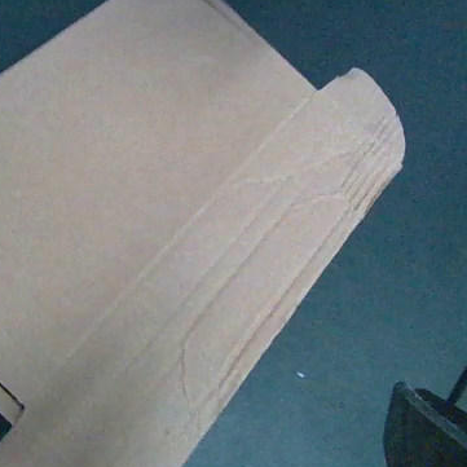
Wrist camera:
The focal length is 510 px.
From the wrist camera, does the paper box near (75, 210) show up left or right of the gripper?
That's left.
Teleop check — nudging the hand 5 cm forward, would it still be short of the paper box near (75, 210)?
yes
